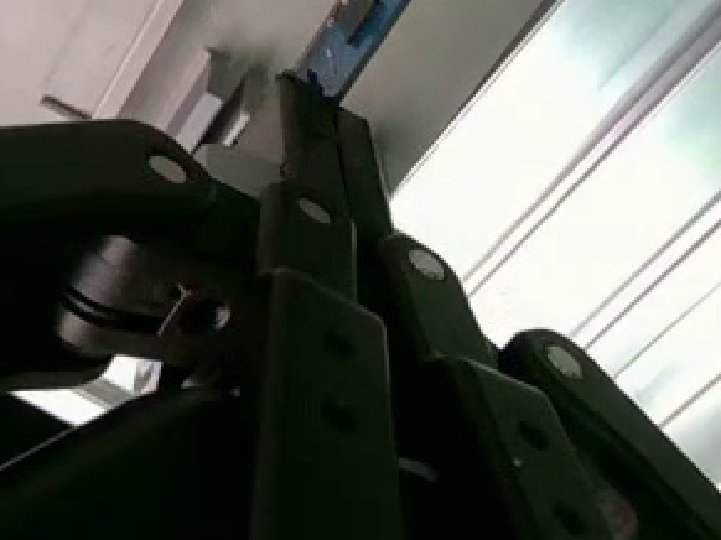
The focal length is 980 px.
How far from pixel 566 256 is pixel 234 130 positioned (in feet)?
0.346

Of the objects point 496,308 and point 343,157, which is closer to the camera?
point 343,157

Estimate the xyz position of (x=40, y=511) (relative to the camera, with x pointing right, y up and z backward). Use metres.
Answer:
(-0.023, -0.017, -0.069)

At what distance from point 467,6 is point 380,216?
11.2 cm

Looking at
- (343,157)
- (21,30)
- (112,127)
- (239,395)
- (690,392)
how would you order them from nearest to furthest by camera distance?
1. (239,395)
2. (112,127)
3. (343,157)
4. (21,30)
5. (690,392)

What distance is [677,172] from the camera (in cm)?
26.5

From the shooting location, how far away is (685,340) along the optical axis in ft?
0.969

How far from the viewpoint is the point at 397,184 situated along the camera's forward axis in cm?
25.8

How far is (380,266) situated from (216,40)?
124 millimetres

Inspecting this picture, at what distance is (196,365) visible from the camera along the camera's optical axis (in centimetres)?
10.4

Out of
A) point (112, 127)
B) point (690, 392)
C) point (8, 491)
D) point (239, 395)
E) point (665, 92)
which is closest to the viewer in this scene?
point (8, 491)

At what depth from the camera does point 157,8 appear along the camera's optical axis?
0.705 ft

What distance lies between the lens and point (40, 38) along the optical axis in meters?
0.226

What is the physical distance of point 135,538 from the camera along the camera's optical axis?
71 millimetres

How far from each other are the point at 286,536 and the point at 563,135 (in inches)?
7.97

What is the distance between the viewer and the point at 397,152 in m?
0.252

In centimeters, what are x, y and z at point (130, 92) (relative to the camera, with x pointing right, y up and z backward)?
(-5.4, 4.2, -22.4)

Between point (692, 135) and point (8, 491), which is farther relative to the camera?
point (692, 135)

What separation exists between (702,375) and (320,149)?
199 mm

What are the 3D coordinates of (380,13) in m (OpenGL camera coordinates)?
(0.003, 0.042, -0.160)

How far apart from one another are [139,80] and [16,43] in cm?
3.1

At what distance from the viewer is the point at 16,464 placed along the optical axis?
2.85 inches

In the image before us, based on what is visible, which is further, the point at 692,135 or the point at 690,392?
the point at 690,392
